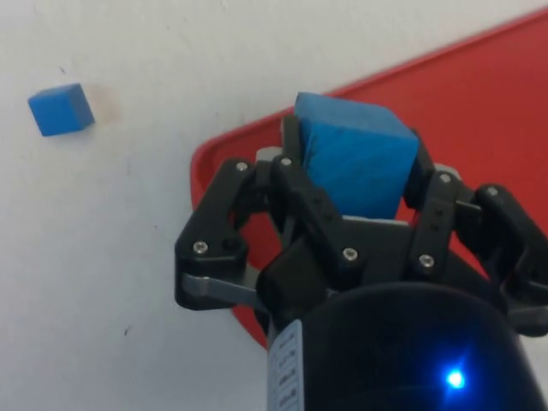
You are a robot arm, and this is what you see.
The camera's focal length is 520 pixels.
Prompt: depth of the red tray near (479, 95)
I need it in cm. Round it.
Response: 39 centimeters

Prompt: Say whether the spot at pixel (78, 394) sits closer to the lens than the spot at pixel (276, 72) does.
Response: No

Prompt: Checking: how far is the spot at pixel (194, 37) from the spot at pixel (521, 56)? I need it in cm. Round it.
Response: 23 centimeters

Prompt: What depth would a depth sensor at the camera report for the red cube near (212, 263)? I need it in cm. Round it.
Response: I can't answer that: there isn't a red cube in the photo.

